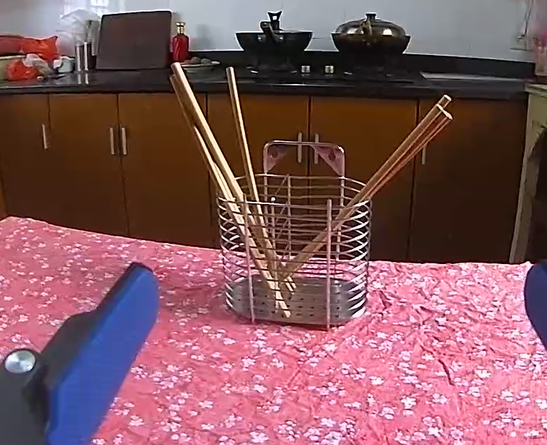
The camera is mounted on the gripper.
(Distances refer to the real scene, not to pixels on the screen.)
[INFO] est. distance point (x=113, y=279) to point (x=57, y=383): 0.46 m.
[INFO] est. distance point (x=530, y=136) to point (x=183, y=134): 1.23 m.
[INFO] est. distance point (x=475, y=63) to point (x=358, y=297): 1.76 m.
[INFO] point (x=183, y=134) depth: 1.60 m.
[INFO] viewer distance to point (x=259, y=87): 1.48 m.
